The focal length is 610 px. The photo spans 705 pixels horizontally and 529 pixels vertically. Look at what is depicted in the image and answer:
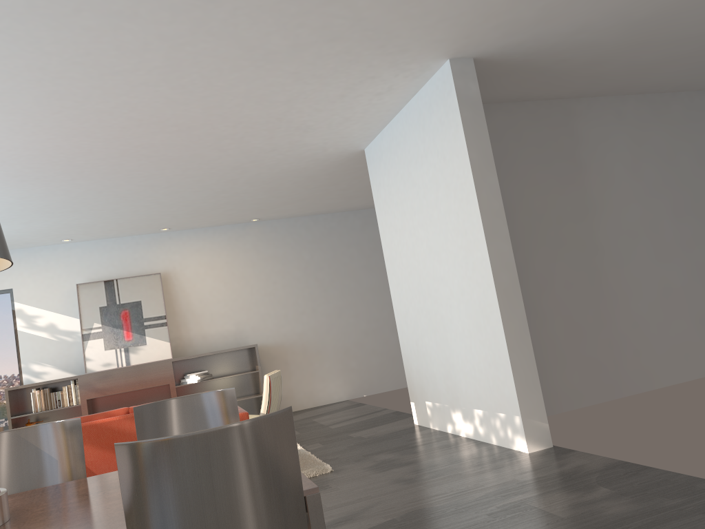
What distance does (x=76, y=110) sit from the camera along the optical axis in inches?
184

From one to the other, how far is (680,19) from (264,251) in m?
6.82

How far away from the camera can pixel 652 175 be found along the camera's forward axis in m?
6.67

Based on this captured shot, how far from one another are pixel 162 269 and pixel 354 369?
11.5 feet

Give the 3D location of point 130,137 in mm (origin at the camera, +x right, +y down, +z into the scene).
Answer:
(-1970, -1080, 5416)

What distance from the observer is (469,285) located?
5.12 metres

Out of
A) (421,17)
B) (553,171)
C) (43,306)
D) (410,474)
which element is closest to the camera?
(421,17)

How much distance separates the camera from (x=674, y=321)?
21.2 ft

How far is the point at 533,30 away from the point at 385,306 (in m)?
6.44

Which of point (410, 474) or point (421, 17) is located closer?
point (421, 17)

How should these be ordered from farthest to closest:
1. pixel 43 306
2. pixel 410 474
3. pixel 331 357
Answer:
1. pixel 331 357
2. pixel 43 306
3. pixel 410 474

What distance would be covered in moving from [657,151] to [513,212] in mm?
2016

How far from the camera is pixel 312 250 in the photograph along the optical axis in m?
10.3

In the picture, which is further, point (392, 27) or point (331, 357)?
point (331, 357)

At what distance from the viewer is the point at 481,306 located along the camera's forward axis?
4969 mm

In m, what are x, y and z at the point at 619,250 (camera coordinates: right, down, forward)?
(2.80, -0.09, 6.40)

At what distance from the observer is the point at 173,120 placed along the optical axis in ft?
17.1

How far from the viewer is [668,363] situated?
635 centimetres

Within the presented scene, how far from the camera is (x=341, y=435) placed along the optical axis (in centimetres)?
679

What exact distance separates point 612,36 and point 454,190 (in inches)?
71.4

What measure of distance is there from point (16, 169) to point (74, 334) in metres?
3.99

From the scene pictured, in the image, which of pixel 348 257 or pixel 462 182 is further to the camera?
pixel 348 257

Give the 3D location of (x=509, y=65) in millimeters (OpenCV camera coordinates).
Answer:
(1368, -1681, 5309)
